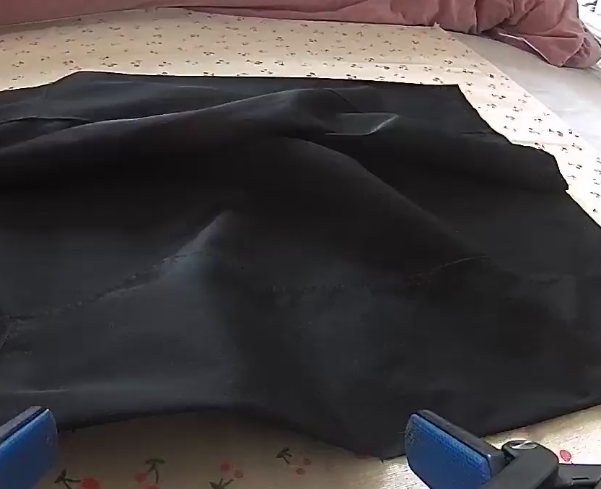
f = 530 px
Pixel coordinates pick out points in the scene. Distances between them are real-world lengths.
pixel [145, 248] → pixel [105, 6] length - 19.5 inches.
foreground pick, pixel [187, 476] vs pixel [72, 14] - Pixel [187, 476].
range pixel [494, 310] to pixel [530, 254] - 2.9 inches.
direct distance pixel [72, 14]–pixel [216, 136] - 17.4 inches.
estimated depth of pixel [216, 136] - 12.7 inches.
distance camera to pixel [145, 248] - 10.6 inches.
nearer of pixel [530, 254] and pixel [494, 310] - Pixel [494, 310].
